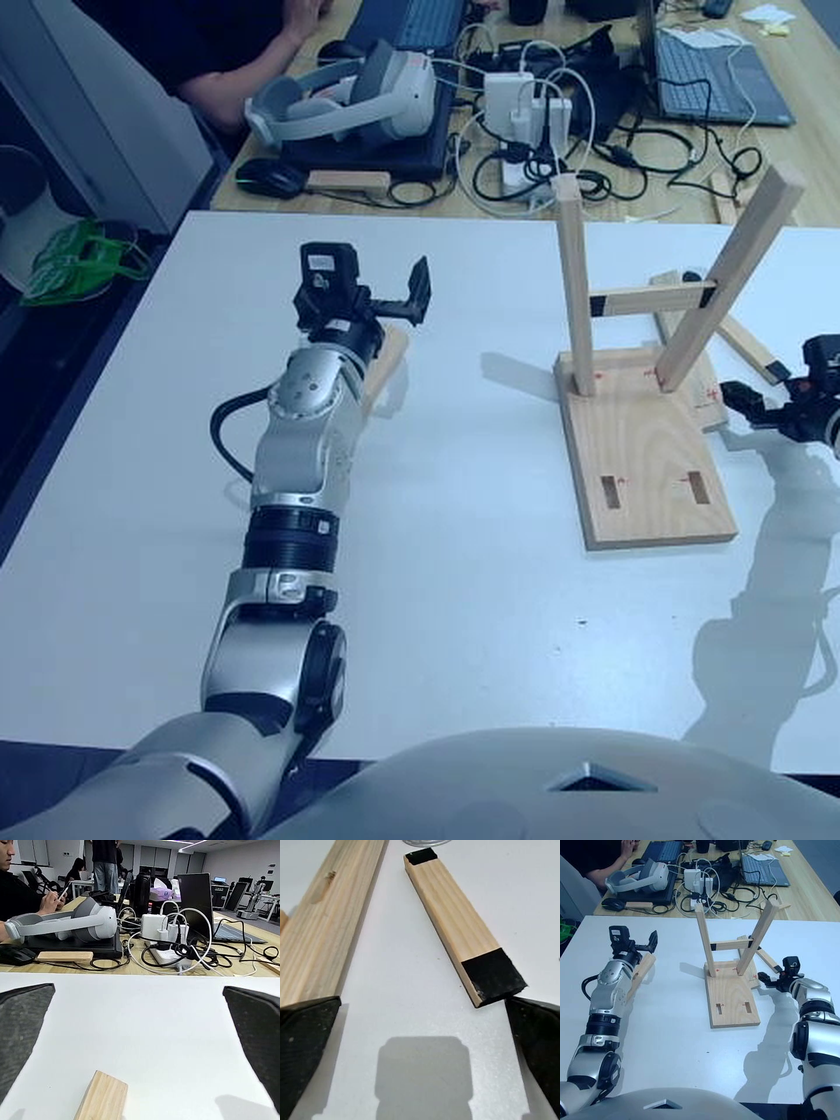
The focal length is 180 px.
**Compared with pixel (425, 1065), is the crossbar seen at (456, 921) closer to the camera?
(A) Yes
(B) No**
B

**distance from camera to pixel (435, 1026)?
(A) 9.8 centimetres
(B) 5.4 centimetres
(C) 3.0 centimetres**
A

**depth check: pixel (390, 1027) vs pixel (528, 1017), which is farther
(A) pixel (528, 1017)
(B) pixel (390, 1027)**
B

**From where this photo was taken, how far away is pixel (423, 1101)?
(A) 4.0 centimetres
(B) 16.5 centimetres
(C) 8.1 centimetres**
C

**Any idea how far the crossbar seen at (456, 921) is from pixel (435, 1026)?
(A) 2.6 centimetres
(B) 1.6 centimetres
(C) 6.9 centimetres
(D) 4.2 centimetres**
C

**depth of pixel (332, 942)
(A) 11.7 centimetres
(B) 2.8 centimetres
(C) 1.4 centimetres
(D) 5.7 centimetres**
A

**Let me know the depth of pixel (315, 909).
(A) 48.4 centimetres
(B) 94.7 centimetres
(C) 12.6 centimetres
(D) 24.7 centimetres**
C

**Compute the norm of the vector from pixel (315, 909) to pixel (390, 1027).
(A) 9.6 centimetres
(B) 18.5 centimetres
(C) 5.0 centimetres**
A

